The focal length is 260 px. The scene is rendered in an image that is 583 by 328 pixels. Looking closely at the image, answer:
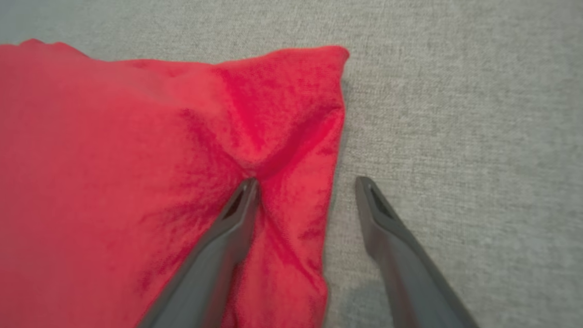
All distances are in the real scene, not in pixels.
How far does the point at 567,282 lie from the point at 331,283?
72 mm

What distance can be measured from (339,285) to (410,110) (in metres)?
0.072

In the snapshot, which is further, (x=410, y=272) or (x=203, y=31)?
(x=203, y=31)

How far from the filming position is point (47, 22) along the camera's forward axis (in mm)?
225

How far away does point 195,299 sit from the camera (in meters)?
0.061

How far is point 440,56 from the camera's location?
0.356ft

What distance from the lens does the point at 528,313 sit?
7.1cm

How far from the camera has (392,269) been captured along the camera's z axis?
0.238 feet

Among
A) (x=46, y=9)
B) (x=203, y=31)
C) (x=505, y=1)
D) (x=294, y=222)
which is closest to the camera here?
(x=294, y=222)

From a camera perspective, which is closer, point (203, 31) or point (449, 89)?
point (449, 89)

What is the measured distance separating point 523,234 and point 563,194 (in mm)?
20

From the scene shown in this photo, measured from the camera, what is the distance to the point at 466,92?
100mm

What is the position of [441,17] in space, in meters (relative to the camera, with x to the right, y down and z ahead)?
(0.071, -0.069, 0.117)

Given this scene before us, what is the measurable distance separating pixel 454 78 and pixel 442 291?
0.277 ft

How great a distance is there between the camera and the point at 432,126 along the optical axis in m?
0.098

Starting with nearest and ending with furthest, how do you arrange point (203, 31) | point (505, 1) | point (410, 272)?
1. point (410, 272)
2. point (505, 1)
3. point (203, 31)

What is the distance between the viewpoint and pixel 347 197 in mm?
96

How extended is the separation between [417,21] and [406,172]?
0.078 meters

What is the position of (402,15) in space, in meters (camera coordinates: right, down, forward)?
(0.054, -0.073, 0.123)

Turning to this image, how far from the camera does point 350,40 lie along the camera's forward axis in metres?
0.124

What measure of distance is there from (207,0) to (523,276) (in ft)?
0.702

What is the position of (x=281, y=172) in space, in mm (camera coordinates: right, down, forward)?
(-4, 3, 99)
